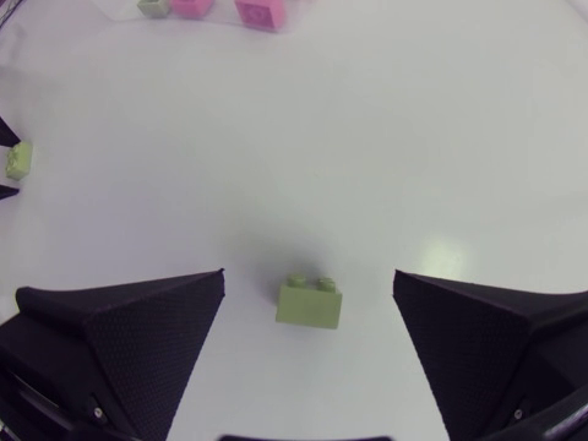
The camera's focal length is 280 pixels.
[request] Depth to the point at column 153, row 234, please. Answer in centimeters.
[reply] 17.3
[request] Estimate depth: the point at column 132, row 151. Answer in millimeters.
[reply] 181
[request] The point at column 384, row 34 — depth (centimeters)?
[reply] 18.1
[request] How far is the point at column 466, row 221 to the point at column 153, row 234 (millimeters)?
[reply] 212
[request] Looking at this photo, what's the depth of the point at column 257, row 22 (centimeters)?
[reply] 17.7
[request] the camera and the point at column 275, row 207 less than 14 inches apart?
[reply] yep
